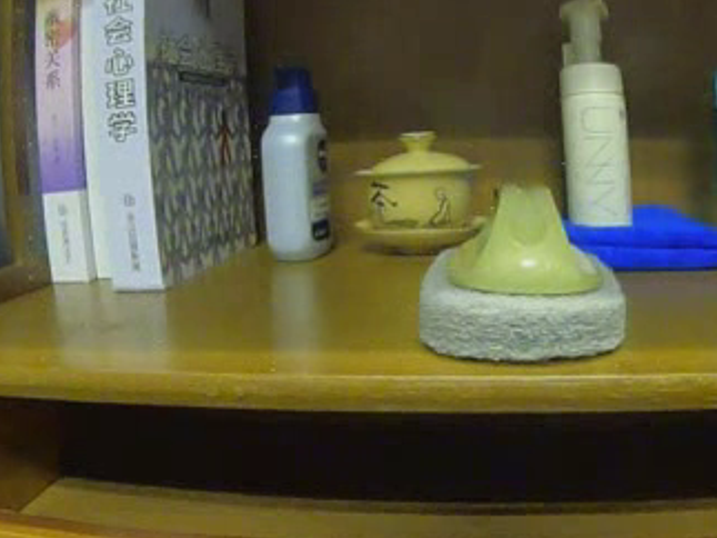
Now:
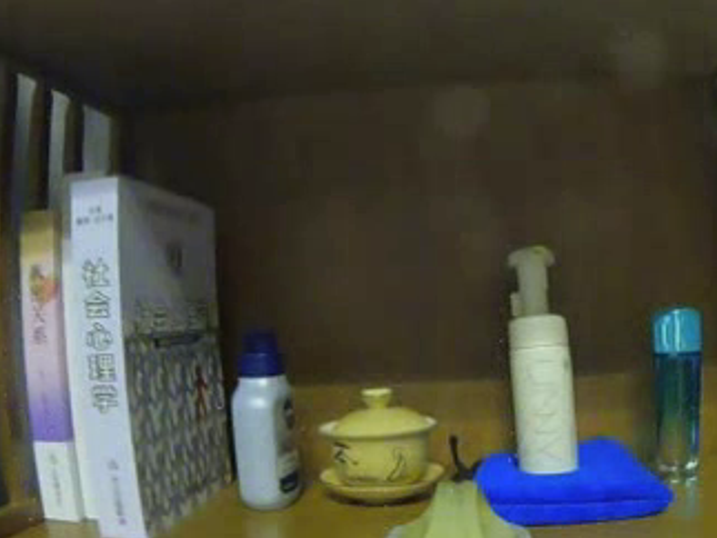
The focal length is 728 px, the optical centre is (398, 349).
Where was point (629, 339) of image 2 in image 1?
[685, 100]
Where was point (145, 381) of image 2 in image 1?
[167, 111]
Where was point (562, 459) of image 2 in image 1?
[617, 213]
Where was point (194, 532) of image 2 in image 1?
[215, 283]
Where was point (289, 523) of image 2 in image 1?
[321, 274]
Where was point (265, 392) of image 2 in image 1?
[297, 129]
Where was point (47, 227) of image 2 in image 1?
out of view
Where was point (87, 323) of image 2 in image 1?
[107, 51]
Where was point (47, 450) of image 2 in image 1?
[57, 201]
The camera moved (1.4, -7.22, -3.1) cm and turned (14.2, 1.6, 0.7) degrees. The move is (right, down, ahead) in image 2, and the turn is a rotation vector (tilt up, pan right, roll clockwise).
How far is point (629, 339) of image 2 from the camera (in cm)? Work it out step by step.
Match in image 1: (685, 100)
Lens distortion: too large to triangulate
Estimated depth ≈ 58.4 cm
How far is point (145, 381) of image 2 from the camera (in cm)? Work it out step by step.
Match in image 1: (167, 111)
Lens distortion: too large to triangulate
Estimated depth ≈ 42.8 cm
